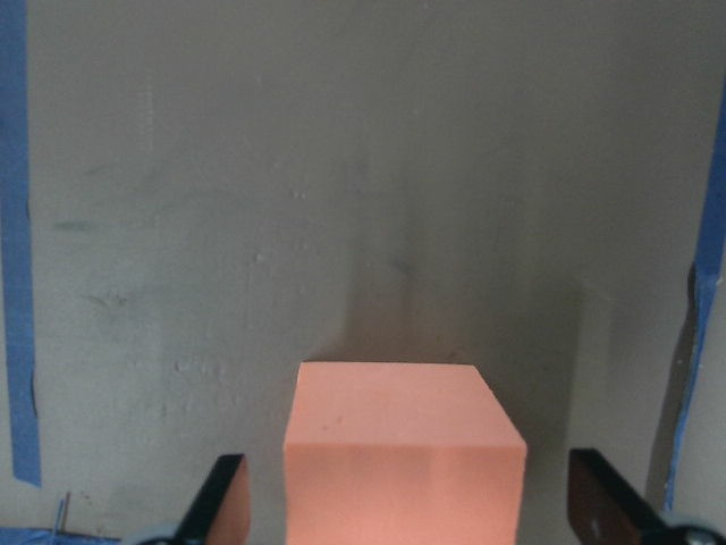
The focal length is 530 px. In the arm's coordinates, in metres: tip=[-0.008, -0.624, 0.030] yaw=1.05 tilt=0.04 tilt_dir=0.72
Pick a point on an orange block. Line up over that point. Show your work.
Orange block: at (404, 453)
Spot straight below the gripper: (404, 464)
Gap right in the picture ≈ -0.003 m
Gap up in the picture ≈ 0.017 m
Picture right, in the arm's axes = (cos(yaw), sin(yaw)) = (cos(1.05), sin(1.05)) = (0.498, 0.867)
Picture up, in the arm's axes = (-sin(yaw), cos(yaw)) = (-0.867, 0.498)
Move = gap right · picture right + gap up · picture up = -0.003 · (0.498, 0.867) + 0.017 · (-0.867, 0.498) = (-0.016, 0.006) m
Goal = tip + move = (-0.008, -0.624) + (-0.016, 0.006) = (-0.024, -0.618) m
Length of the move = √((-0.016)² + 0.006²) = 0.017 m
Lined up to begin with (within 0.02 m)? 0.017 < 0.02, so yes
